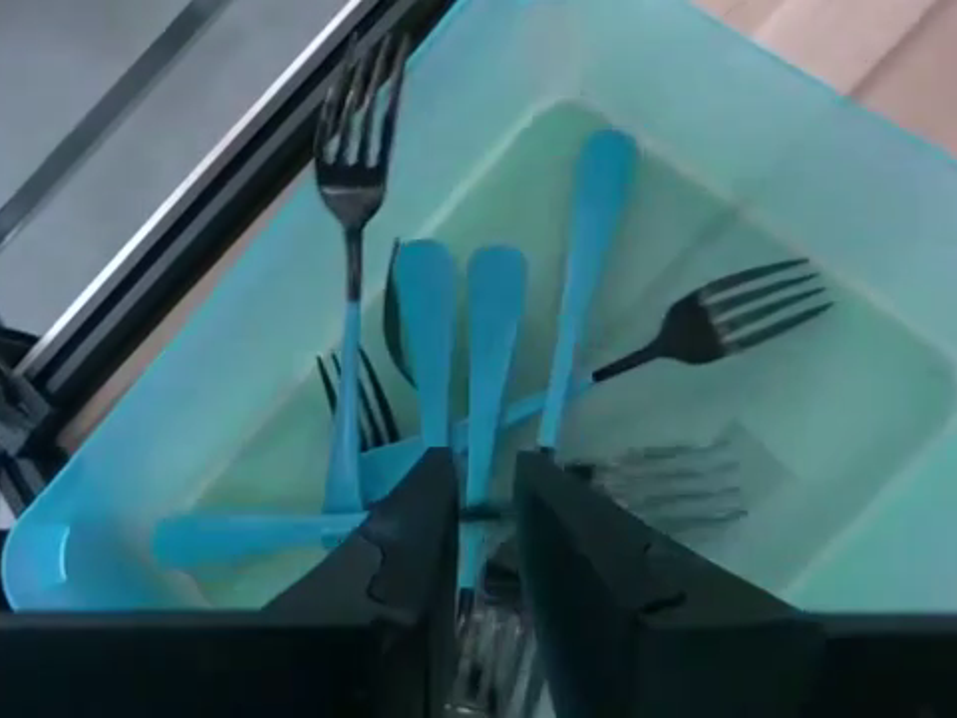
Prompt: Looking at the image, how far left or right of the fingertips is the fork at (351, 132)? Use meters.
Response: left by 0.031

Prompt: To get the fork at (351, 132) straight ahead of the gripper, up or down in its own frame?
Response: up

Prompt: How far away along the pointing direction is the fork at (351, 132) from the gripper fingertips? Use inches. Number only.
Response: 3.7

